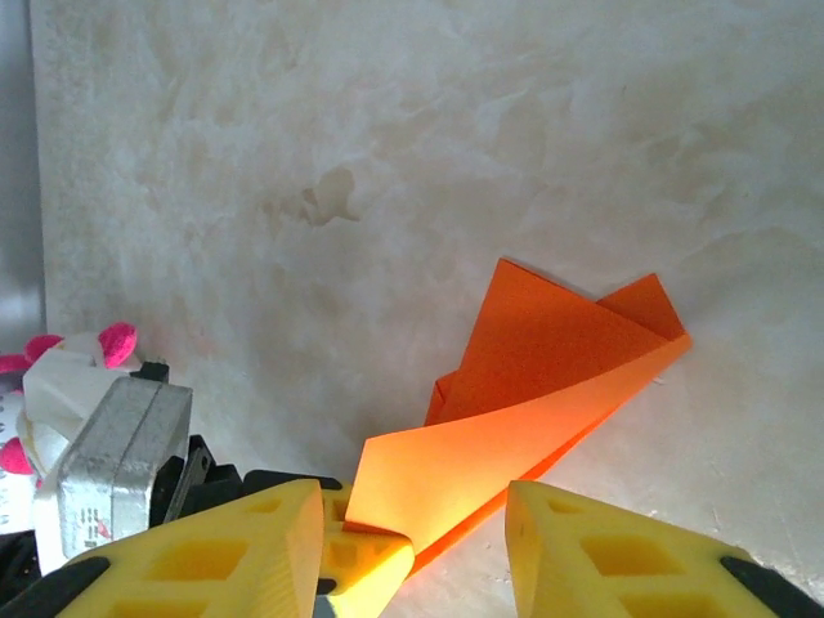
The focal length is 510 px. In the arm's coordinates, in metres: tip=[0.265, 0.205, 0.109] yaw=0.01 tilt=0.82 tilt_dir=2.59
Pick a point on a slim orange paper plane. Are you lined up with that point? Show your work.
Slim orange paper plane: at (554, 357)
Going straight down, the gripper lands at: (596, 418)
Gap right in the picture ≈ -0.021 m
Gap up in the picture ≈ 0.016 m
Picture right, in the arm's axes = (cos(yaw), sin(yaw)) = (cos(0.01), sin(0.01)) = (1.000, 0.010)
Picture up, in the arm's axes = (-sin(yaw), cos(yaw)) = (-0.010, 1.000)
Move = gap right × picture right + gap up × picture up = -0.021 × (1.000, 0.010) + 0.016 × (-0.010, 1.000) = (-0.021, 0.016) m
Goal = tip + move = (0.265, 0.205) + (-0.021, 0.016) = (0.244, 0.221) m
Length of the move = √((-0.021)² + 0.016²) = 0.026 m
Lined up (within 0.02 m)? 0.026 ≥ 0.02, so no
